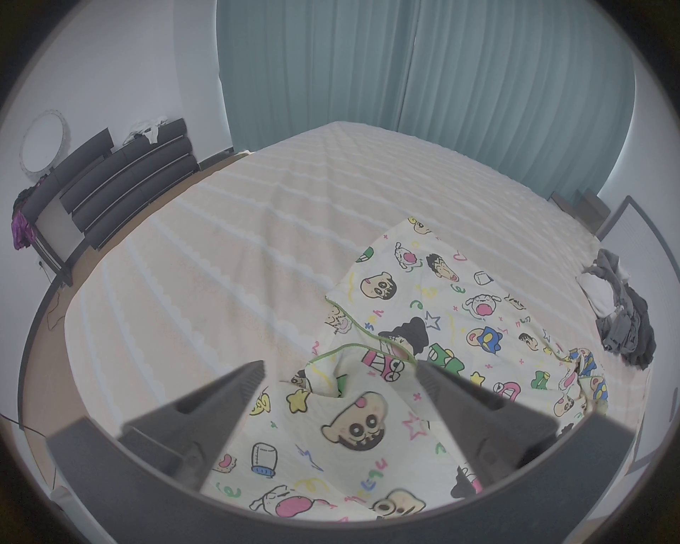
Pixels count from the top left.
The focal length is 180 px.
Prompt: Is it point (474,228) or point (230,258) that's farther from the camera?
Response: point (474,228)

Prompt: Estimate the camera's range to point (199,148). Answer in millimetres. Roughly is fine.
Response: 1288 mm

Prompt: Is point (448,180) located more distant from the camera compared to point (395,386)? Write 1 for yes and 0 for no.
Response: 1

